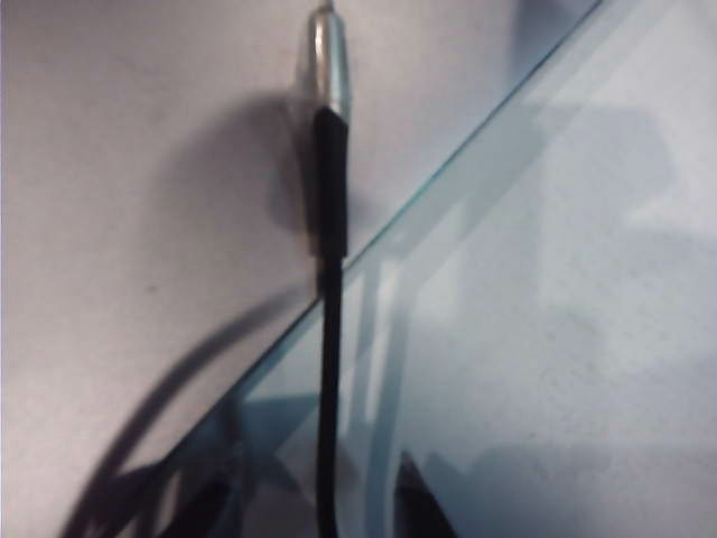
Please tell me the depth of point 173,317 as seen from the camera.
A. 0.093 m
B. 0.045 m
A
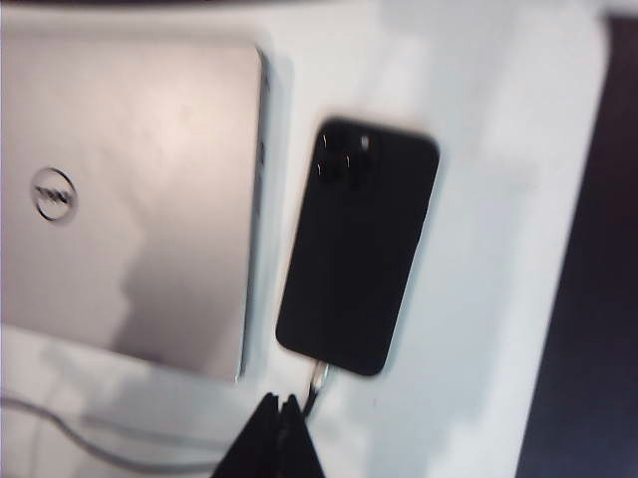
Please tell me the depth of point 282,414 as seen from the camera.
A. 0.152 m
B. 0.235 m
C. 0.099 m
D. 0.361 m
C
